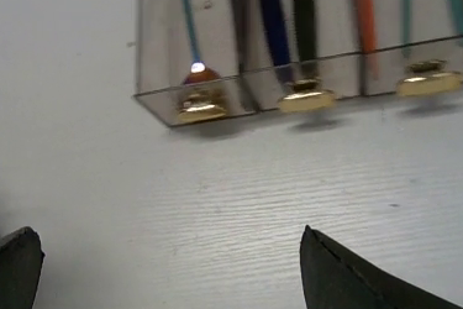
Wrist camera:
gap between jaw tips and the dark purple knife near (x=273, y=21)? Right now, the dark purple knife near (x=273, y=21) is 30.1 centimetres from the gripper tips.
